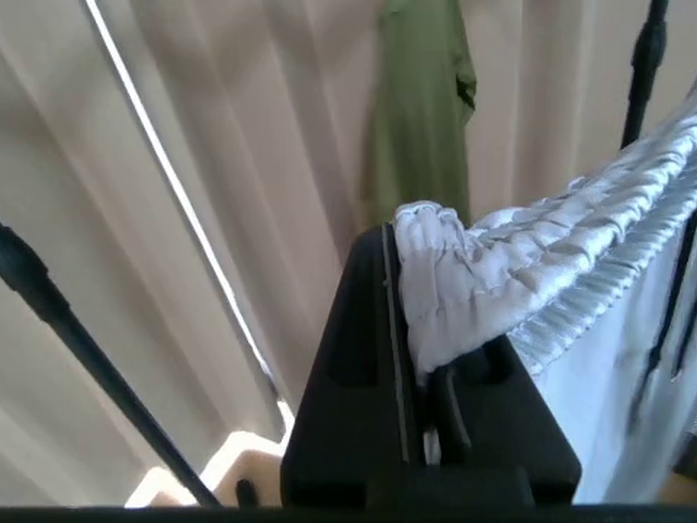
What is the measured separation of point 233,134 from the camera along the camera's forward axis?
696mm

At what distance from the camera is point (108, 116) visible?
61.2 centimetres

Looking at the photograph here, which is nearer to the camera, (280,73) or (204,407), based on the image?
(280,73)

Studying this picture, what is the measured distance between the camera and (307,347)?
3.257 feet

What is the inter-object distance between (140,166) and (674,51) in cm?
104.4

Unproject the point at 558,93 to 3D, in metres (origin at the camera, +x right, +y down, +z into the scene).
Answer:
(0.404, -0.323, 0.891)

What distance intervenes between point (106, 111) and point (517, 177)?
75.1cm

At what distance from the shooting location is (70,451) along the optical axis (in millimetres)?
902

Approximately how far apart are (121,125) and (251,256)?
282 millimetres

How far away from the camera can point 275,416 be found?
1.051 m

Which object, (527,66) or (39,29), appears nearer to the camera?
(39,29)

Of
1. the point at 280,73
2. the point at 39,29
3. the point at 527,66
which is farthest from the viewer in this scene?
the point at 527,66

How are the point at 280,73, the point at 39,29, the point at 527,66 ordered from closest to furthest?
the point at 39,29, the point at 280,73, the point at 527,66

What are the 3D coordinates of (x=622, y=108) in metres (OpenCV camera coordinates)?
(0.579, -0.325, 0.973)

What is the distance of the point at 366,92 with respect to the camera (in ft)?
2.444

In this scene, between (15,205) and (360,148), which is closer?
(15,205)

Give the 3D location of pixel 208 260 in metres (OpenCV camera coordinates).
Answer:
(-0.225, -0.002, 0.772)

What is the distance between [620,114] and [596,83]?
0.121 meters

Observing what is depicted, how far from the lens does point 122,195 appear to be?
2.264 ft

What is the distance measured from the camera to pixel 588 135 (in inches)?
38.57

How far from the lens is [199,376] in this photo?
38.15 inches

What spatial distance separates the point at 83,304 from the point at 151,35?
1.338 ft

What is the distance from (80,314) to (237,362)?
0.967ft
